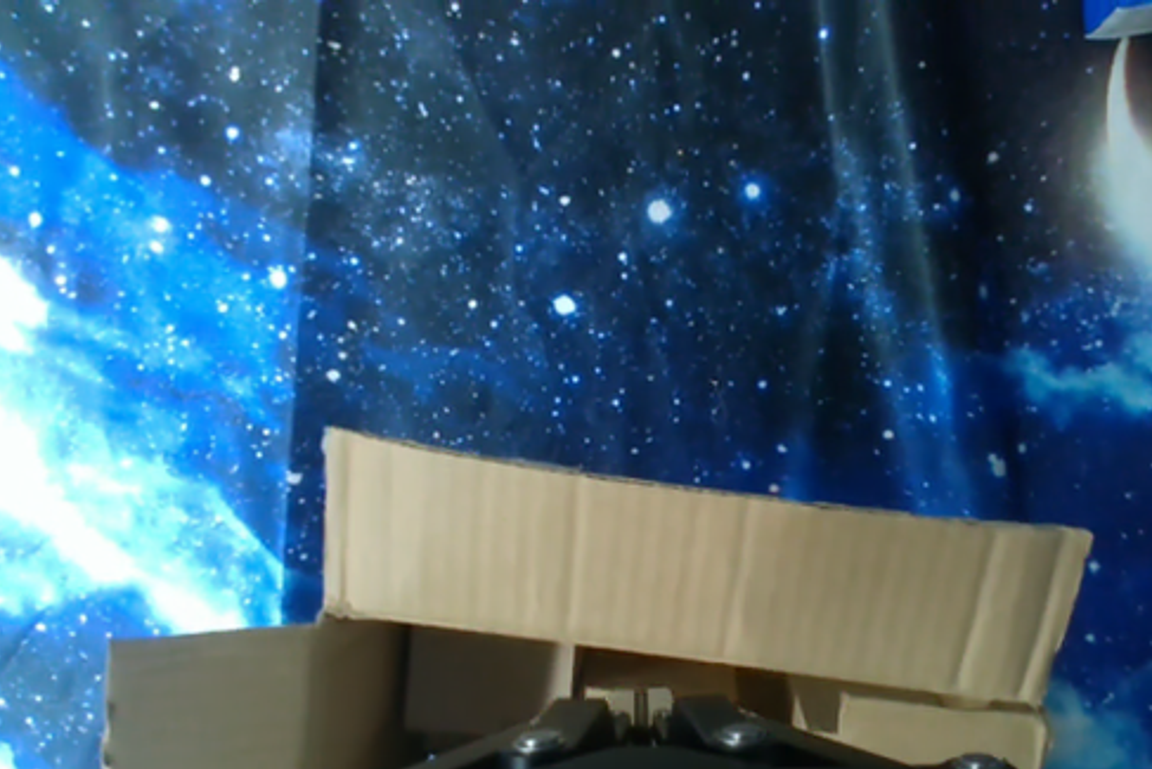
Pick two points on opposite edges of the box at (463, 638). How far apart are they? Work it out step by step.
Physical size ≈ 24.3 cm
Endpoints: (119, 642), (1063, 632)
Apparent size = √((1063 − 119)² + (642 − 632)²) = 944 px
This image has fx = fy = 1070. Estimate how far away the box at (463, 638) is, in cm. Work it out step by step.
Distance = focal length × physical size ÷ apparent size = 1070 × 24.3 ÷ 944 = 27.5 cm
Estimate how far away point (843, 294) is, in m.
0.422
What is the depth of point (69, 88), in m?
0.425
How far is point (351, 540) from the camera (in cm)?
29.2
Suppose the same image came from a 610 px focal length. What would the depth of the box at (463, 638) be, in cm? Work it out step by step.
Distance = focal length × physical size ÷ apparent size = 610 × 24.3 ÷ 944 = 15.7 cm
